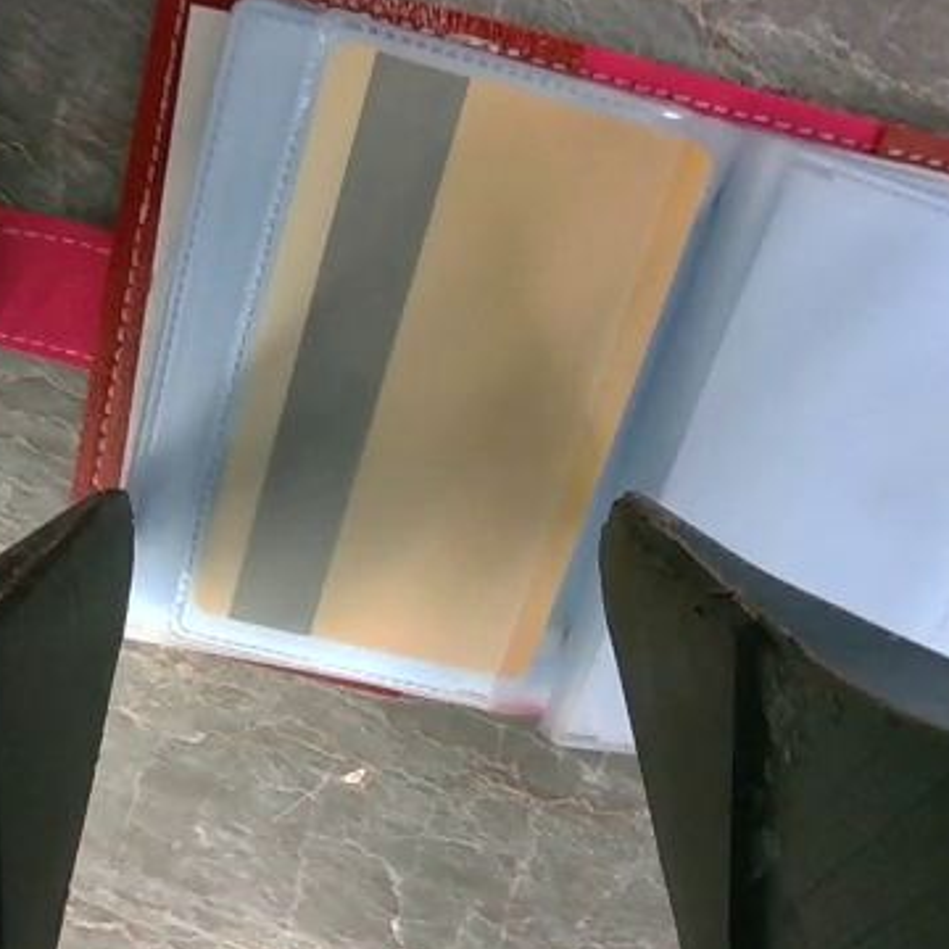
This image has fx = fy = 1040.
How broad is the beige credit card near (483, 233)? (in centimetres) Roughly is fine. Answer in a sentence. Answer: The beige credit card near (483, 233) measures 5 centimetres across.
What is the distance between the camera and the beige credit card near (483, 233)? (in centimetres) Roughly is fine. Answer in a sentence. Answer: The z-distance from the camera to the beige credit card near (483, 233) is 14 centimetres.
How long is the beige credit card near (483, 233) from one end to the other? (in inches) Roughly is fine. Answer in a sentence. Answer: Physically, the beige credit card near (483, 233) is about 3 inches in length.
